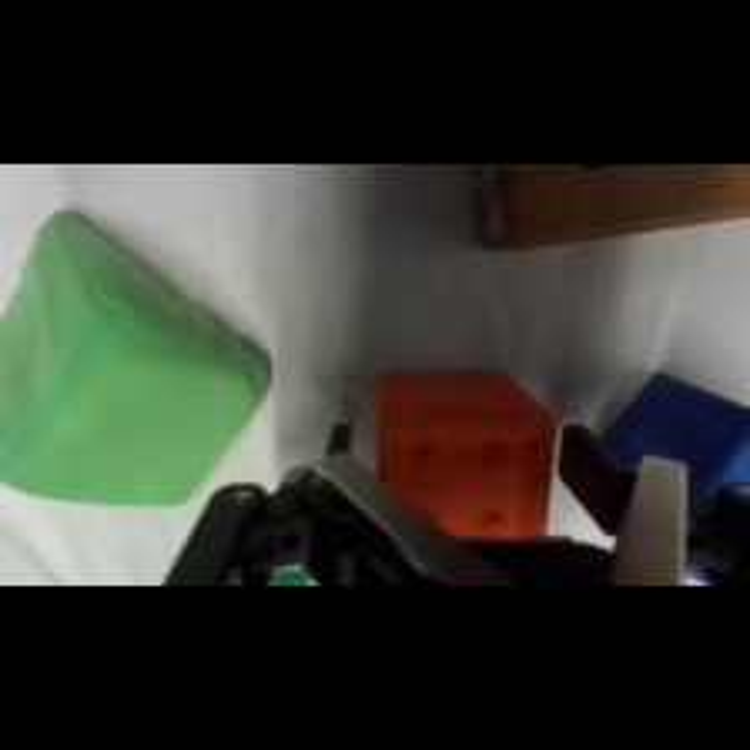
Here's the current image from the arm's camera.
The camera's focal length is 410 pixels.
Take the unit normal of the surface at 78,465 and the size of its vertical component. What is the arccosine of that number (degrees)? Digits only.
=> 34
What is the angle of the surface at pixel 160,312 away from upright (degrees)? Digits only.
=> 7
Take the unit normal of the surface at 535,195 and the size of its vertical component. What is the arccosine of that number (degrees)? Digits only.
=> 2
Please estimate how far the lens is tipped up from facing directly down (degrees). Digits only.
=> 15
